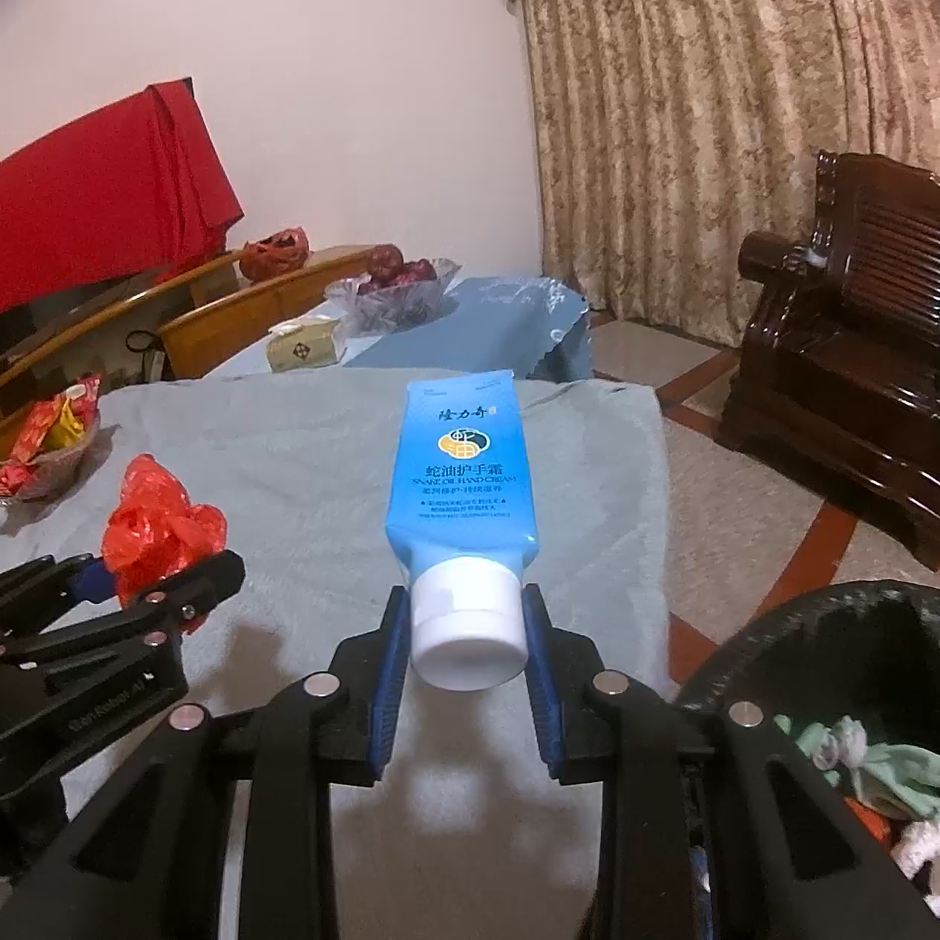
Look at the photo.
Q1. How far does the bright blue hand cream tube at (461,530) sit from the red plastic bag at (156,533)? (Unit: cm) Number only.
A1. 11.3

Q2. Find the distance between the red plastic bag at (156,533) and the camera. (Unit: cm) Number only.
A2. 14.0

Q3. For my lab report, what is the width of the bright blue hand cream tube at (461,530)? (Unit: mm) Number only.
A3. 43

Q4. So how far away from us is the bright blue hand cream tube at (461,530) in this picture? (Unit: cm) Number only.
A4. 13.3

